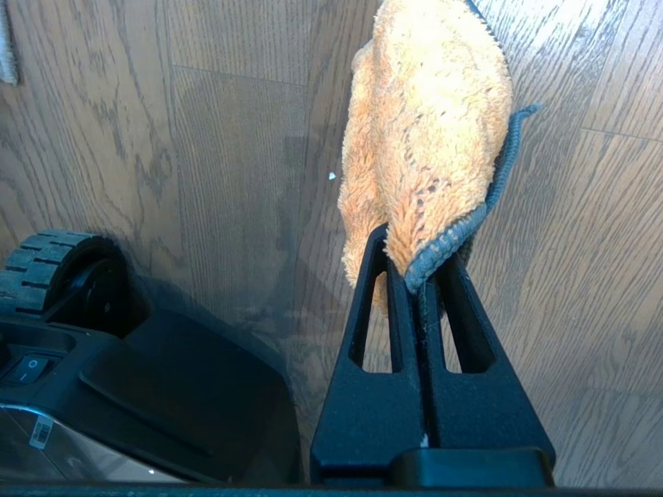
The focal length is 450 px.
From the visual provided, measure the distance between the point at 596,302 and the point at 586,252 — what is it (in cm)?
6.8

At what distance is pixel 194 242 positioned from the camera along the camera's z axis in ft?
1.68

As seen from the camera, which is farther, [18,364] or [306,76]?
[306,76]

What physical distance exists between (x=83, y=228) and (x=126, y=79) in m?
0.19

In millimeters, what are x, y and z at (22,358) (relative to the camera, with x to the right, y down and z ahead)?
(-234, 84, 356)

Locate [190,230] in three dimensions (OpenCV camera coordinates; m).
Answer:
(-0.155, -0.021, 0.505)

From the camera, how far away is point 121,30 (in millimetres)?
413

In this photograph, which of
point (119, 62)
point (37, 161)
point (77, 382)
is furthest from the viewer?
point (37, 161)

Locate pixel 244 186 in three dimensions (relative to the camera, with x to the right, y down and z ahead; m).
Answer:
(-0.090, -0.066, 0.469)

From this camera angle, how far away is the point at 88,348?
14.19 inches

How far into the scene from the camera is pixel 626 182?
40.8 centimetres

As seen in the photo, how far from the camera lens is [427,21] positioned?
6.17 inches

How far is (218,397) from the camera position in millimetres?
461

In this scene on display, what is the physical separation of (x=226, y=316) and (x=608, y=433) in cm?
52.8

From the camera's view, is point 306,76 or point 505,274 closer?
point 306,76

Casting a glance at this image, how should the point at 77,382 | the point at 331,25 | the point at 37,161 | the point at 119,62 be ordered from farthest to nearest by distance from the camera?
the point at 37,161 > the point at 119,62 > the point at 331,25 > the point at 77,382

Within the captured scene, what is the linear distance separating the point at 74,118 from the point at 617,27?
50.9 centimetres

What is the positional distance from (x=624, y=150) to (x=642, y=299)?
0.18 metres

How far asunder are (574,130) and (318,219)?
0.26 meters

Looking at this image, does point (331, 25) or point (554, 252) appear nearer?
point (331, 25)

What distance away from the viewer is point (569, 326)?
0.49 m

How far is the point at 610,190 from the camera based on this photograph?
41.3cm

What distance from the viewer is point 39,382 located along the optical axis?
0.34 meters
